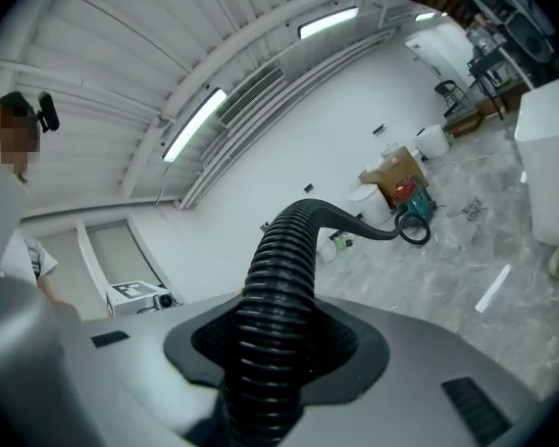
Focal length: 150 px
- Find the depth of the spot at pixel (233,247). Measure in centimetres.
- 316.9 cm
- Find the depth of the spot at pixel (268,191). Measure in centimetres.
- 282.5 cm
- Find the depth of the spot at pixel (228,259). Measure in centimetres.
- 317.9 cm
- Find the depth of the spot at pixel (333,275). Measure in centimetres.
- 173.2 cm
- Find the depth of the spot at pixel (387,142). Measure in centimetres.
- 220.5 cm
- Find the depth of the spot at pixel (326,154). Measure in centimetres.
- 248.8 cm
